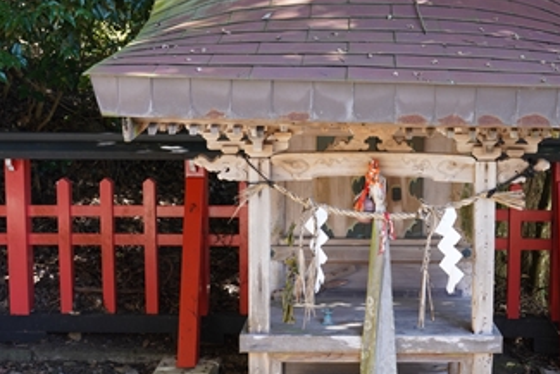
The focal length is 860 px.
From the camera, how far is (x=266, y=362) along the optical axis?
14.2 ft

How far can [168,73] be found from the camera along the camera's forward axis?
3.63 metres

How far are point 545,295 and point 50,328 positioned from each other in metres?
4.78

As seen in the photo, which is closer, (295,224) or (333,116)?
(333,116)

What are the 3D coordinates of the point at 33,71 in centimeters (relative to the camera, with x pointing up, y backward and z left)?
(101, -772, 214)

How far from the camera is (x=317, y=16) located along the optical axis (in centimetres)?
404

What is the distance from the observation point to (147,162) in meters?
9.19

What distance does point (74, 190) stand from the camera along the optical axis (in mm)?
8835

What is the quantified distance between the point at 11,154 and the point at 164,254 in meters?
2.39

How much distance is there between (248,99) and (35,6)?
10.3 ft

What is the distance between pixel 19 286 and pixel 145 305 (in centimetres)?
100

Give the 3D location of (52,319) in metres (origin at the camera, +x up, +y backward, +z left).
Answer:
(-1.01, -6.81, 1.73)

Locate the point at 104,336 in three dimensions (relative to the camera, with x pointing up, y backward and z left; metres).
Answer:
(-1.21, -7.13, 1.40)

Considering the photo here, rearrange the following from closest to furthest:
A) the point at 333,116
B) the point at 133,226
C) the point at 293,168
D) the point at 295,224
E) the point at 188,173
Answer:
the point at 333,116 → the point at 293,168 → the point at 295,224 → the point at 188,173 → the point at 133,226

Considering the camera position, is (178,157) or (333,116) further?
(178,157)

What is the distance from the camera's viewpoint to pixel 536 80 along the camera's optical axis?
349 centimetres

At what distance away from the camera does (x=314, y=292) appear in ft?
15.0

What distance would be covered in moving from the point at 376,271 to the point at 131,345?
3.40 m

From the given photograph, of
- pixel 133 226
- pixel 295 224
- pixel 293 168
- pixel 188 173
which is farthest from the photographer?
pixel 133 226

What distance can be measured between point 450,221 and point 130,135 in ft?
5.16

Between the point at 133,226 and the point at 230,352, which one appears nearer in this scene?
the point at 230,352

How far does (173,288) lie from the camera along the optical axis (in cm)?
803

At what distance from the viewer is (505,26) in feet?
13.0
